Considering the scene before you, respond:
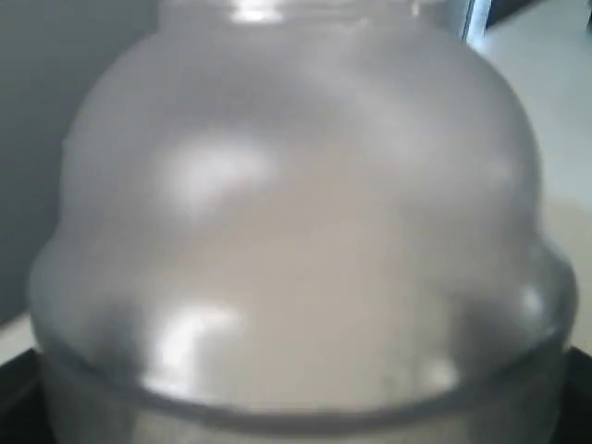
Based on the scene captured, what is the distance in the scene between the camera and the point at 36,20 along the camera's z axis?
0.75 meters

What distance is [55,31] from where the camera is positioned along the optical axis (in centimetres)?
77.4

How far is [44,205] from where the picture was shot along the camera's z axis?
855 millimetres

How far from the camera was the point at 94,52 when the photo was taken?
0.84m

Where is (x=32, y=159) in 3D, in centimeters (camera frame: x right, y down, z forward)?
(-46.1, -7.4, 81.1)

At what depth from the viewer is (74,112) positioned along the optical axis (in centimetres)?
84.3

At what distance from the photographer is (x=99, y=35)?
0.84 m

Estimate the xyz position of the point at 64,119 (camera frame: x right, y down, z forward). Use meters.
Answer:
(-0.417, -0.148, 0.833)

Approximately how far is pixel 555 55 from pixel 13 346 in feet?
5.22

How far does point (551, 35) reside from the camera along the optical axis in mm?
1658

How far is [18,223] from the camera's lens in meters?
0.83

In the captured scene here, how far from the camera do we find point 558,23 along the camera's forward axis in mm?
1808

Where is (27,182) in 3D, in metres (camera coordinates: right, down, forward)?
(-0.474, -0.033, 0.817)
